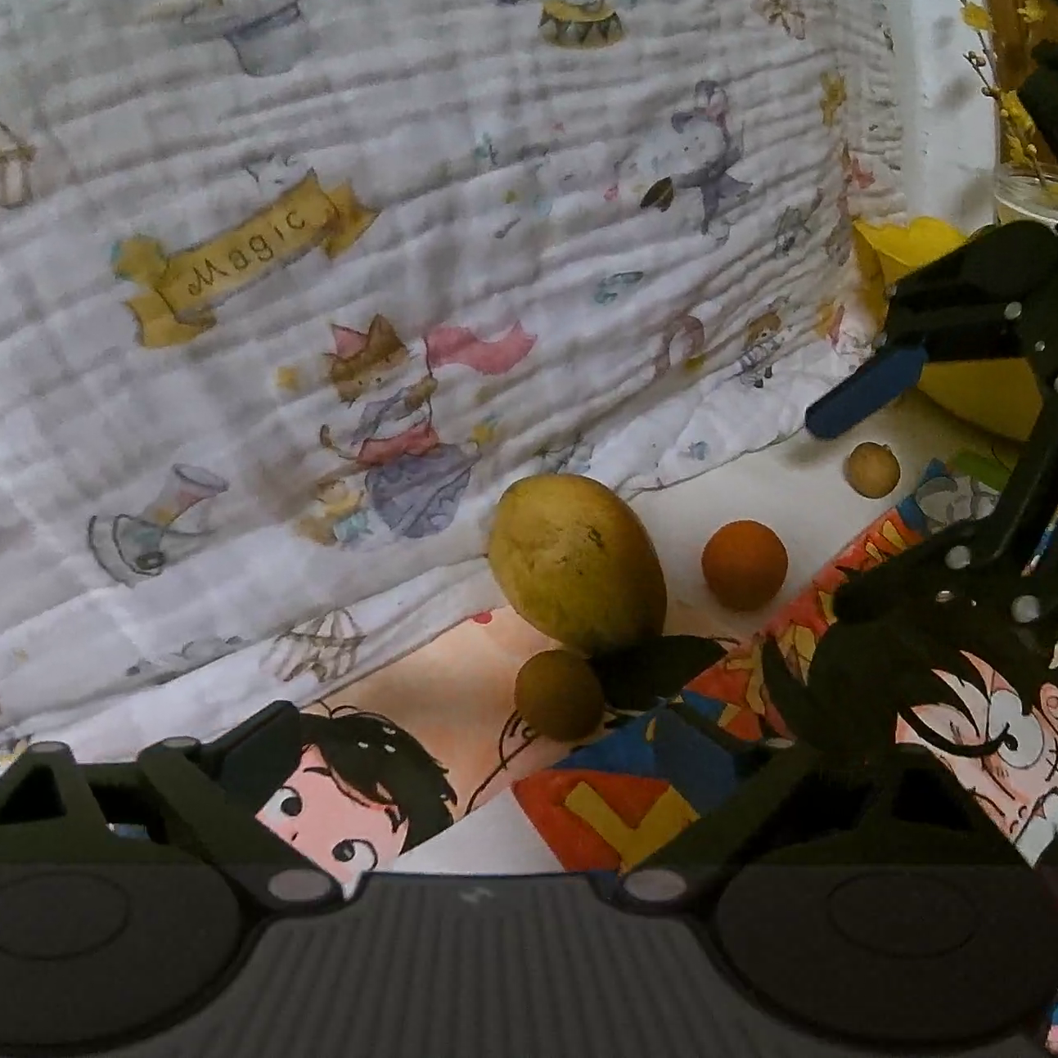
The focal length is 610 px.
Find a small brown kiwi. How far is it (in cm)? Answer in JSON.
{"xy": [558, 694], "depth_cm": 18.1}
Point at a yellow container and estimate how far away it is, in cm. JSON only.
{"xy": [979, 388], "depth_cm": 24.2}
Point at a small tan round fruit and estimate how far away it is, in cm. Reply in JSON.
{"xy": [873, 466], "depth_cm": 24.2}
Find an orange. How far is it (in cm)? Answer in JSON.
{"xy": [745, 564], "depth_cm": 20.7}
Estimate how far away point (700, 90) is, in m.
0.173
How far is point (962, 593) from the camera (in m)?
0.129
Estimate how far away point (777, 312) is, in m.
0.277
